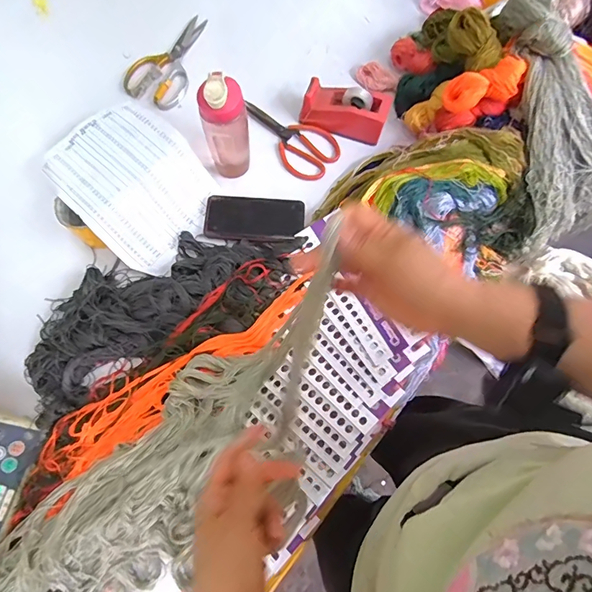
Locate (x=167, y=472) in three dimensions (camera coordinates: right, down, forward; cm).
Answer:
(-16.7, 23.0, 54.7)

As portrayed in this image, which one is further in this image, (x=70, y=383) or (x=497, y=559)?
(x=70, y=383)

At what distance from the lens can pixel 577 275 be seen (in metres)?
1.274

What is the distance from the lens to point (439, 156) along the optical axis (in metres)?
0.687

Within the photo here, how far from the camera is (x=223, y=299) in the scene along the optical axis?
65.5cm

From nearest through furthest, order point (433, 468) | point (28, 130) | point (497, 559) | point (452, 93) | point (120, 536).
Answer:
point (497, 559) → point (433, 468) → point (120, 536) → point (452, 93) → point (28, 130)

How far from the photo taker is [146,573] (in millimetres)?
567

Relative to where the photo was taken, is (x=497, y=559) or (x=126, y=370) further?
(x=126, y=370)

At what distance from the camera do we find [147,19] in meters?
0.838

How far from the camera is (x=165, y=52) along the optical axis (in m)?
0.806

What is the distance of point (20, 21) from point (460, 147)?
2.913ft

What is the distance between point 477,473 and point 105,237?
58.2 centimetres

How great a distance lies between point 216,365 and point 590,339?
44.0 cm

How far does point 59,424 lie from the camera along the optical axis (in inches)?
22.92

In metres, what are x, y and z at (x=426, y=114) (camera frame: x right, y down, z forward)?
(0.231, -0.321, 0.745)

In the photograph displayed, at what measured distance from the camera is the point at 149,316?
0.649 metres

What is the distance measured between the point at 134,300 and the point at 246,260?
0.606 ft

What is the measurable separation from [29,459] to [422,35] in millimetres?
976

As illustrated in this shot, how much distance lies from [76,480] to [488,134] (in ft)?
2.587

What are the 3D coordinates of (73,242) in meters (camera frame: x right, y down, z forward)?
(-0.375, -0.090, 0.696)

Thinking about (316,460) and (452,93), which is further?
(452,93)

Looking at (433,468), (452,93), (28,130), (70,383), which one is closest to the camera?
(433,468)

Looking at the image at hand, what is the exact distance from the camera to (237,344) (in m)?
0.619
